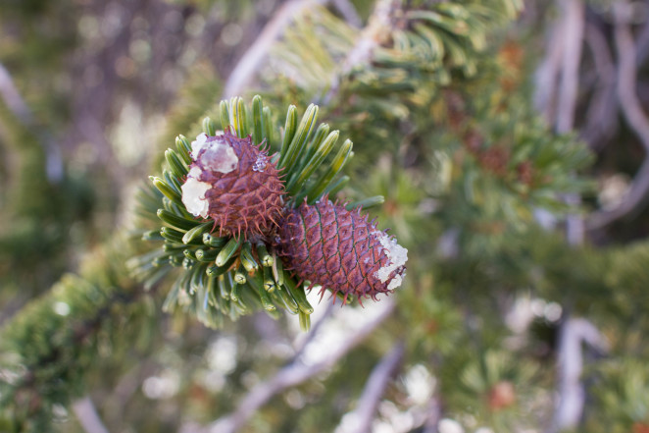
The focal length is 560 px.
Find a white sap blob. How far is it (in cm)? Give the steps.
Pixel: (393, 260)
Endpoints: (385, 234), (393, 289)
Span in pixels = √((393 - 385)² + (289 - 234)²) = 56 px
Real span ≈ 2.6 cm
Depth = focal length · real span / span in pixels = 560 · 2.6 / 56 = 26.0 cm
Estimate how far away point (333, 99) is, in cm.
38.1
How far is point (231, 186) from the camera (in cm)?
25.3
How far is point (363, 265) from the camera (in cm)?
26.4
